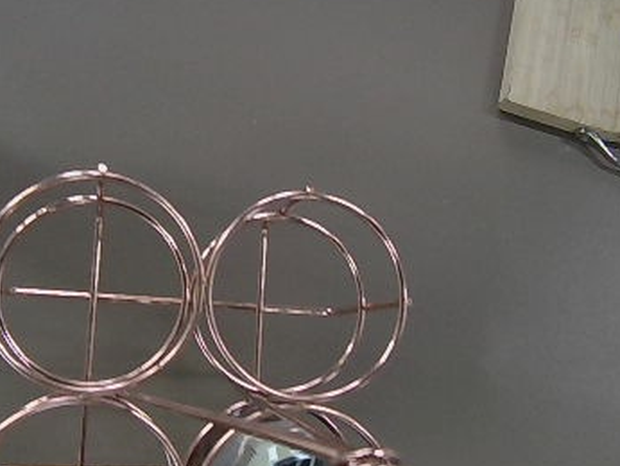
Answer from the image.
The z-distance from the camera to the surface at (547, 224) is 59.0 cm.
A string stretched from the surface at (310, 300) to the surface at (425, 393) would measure 9.5 cm.
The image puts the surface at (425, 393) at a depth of 53.5 cm.
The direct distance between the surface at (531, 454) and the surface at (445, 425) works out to 6.0 cm.
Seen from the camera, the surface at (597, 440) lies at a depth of 54.8 cm.
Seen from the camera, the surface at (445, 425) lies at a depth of 53.1 cm.
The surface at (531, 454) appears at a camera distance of 53.6 cm.
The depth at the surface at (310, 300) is 53.9 cm.
